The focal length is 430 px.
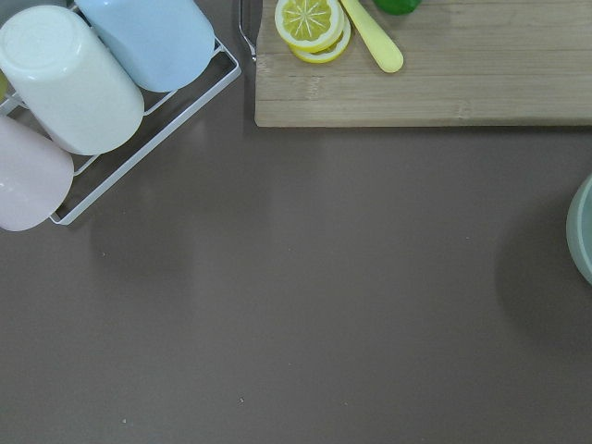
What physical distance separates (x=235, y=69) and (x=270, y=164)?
94mm

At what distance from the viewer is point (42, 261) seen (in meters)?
0.408

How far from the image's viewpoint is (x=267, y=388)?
382 mm

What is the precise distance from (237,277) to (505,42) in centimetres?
32.0

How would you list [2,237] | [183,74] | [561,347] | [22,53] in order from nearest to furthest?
[22,53], [183,74], [561,347], [2,237]

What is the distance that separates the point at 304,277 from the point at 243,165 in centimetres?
11.9

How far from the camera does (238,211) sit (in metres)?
0.399

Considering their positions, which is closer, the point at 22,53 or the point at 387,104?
the point at 22,53

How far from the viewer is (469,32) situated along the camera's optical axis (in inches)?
15.20

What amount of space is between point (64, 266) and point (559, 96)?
0.475m

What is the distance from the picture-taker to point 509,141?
0.389 meters

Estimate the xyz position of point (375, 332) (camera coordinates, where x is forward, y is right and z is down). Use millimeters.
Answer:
(381, 70, 96)

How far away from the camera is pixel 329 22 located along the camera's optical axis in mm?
379

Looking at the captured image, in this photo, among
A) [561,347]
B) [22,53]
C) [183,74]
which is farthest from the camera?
[561,347]

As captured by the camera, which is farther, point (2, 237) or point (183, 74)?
point (2, 237)

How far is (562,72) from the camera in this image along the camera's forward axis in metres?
0.377

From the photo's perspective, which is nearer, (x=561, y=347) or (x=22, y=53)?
(x=22, y=53)

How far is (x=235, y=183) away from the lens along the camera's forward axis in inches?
15.83

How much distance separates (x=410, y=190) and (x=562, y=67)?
17.0 centimetres

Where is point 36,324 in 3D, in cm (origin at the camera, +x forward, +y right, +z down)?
(40.2, -24.4, 9.3)

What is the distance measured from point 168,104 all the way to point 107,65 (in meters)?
0.127

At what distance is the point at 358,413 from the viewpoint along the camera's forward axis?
0.375m

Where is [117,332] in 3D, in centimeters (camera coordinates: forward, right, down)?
(39.6, -16.4, 10.0)
